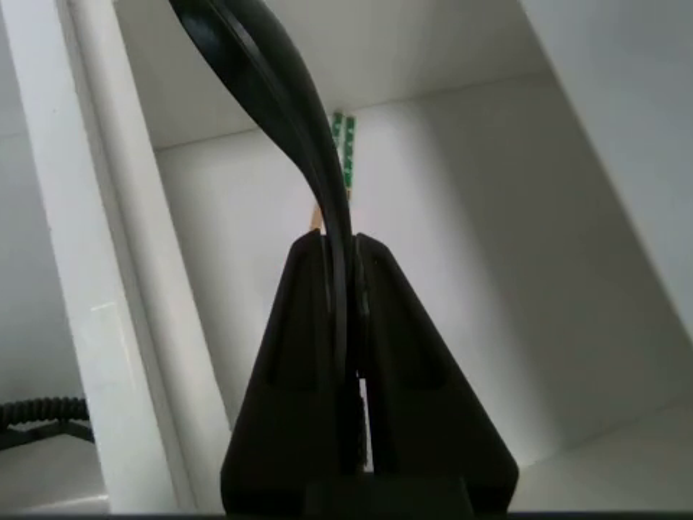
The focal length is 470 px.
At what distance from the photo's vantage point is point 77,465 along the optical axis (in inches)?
15.43

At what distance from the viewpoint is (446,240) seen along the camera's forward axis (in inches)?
13.97

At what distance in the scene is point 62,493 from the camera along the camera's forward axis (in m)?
0.379

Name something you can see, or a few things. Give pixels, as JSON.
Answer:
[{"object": "black spoon", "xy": [280, 116]}]

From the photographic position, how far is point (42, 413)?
0.413 metres

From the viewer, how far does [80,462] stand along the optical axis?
1.292 feet
